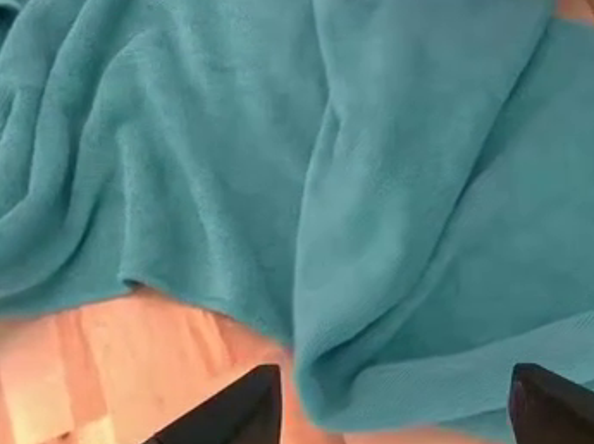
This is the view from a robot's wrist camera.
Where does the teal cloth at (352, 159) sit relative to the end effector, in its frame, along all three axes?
1.1cm to the left, 2.9cm up, 13.5cm forward
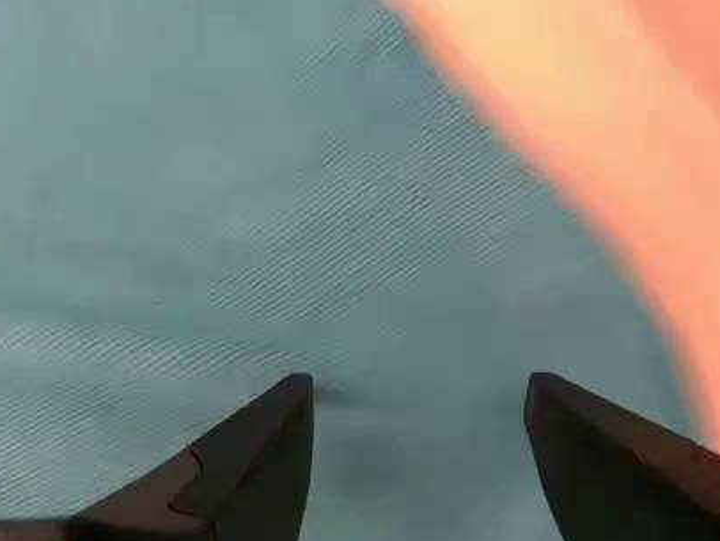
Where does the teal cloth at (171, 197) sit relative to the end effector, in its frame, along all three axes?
5.8cm to the left, 3.2cm up, 3.7cm forward
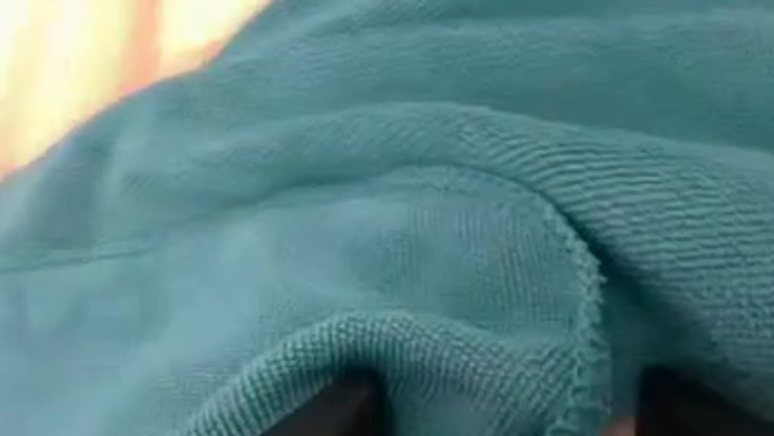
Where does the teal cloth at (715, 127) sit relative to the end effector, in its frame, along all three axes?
3.1cm to the right, 3.9cm up, 1.9cm forward
